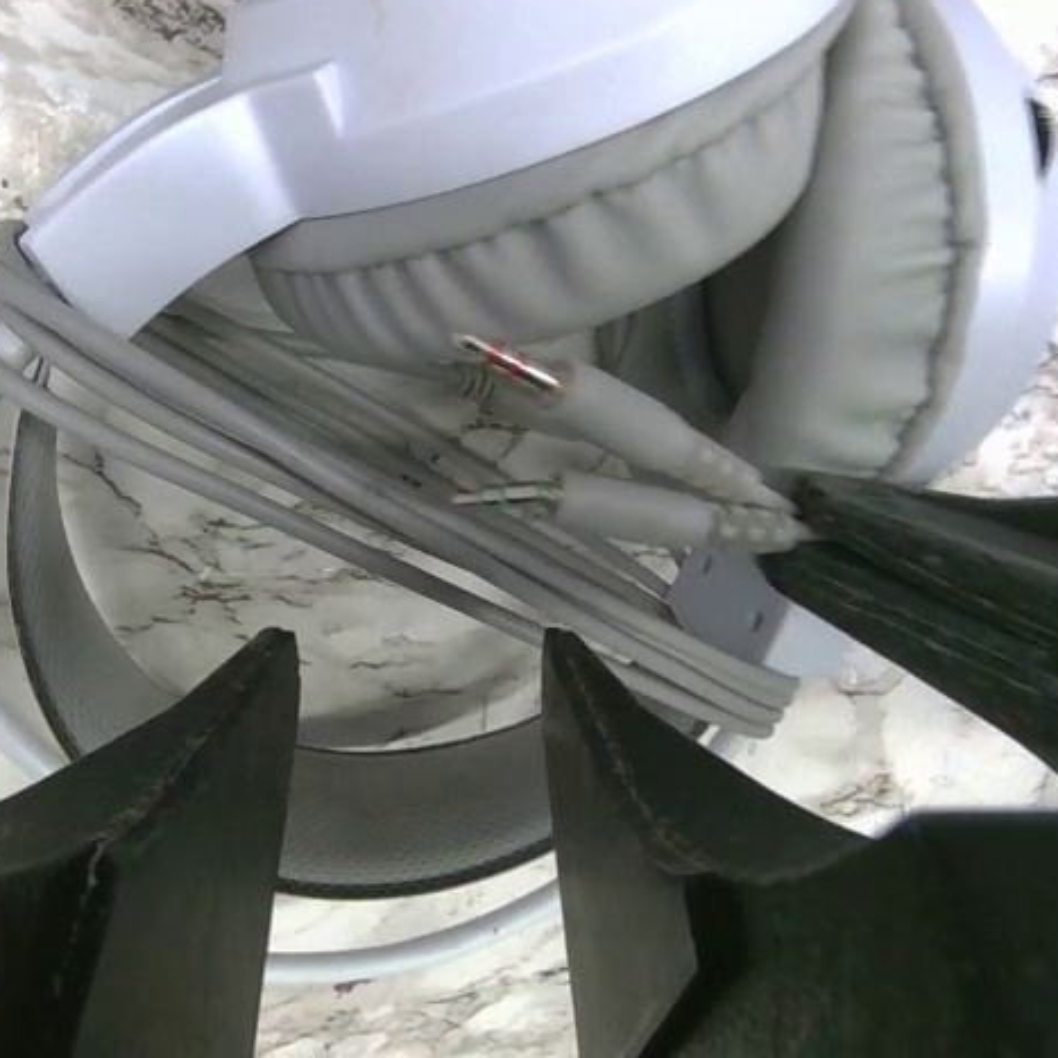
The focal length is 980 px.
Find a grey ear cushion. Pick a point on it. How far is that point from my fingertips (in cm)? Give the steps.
Where the fingertips would meet: pixel (419, 649), depth ~ 14.9 cm
Grey ear cushion: pixel (540, 252), depth ~ 12.2 cm
Ahead = object depth - fingertip depth = 12.2 - 14.9 = -2.7 cm
Right of the fingertips ~ 1.6 cm
Down from the fingertips ~ -5.3 cm
Straight-line distance = sqrt(ahead**2 + right**2 + down**2) = sqrt((-2.7)**2 + 1.6**2 + (-5.3)**2) = 6.2 cm
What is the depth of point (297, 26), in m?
0.124
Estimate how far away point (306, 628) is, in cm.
22.4
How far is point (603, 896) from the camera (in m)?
0.077
